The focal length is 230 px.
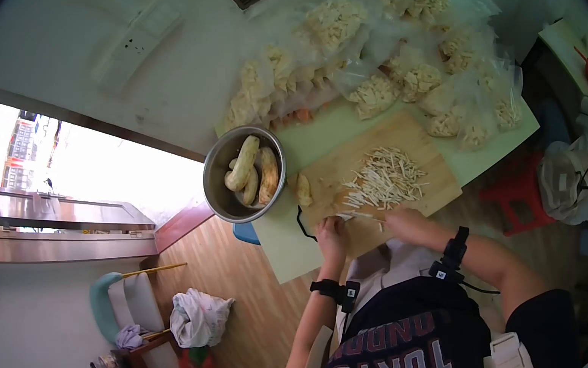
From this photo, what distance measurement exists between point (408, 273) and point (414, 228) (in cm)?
10.1

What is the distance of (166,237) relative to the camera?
1.737 meters

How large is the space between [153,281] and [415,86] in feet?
7.680

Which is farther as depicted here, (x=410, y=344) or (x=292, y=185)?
(x=292, y=185)

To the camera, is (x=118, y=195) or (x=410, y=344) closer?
(x=410, y=344)

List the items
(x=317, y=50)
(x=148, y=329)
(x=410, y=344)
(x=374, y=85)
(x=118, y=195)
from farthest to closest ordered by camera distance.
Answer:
(x=118, y=195) → (x=148, y=329) → (x=374, y=85) → (x=317, y=50) → (x=410, y=344)

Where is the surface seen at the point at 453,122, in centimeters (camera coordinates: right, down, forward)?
(38.6, -15.9, 46.1)

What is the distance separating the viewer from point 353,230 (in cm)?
56.5

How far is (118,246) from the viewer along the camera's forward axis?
1.579 m

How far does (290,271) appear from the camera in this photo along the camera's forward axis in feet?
2.010

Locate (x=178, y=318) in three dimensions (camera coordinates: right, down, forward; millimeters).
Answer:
(-788, 889, 1242)

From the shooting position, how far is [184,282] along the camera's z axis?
1585 millimetres

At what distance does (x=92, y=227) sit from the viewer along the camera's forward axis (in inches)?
62.82

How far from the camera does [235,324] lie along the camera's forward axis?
1.388 metres

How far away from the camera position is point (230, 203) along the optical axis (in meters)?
0.699

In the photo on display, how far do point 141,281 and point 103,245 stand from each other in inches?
27.06

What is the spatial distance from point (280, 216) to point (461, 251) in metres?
0.457

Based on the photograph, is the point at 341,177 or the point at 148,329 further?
the point at 148,329

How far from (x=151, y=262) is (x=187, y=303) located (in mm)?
755

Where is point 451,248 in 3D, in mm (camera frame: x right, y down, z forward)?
(264, 102, 315)

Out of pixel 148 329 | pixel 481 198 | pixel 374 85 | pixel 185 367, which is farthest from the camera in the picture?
pixel 185 367

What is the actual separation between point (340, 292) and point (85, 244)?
2.206 metres

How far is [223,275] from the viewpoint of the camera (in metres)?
1.459
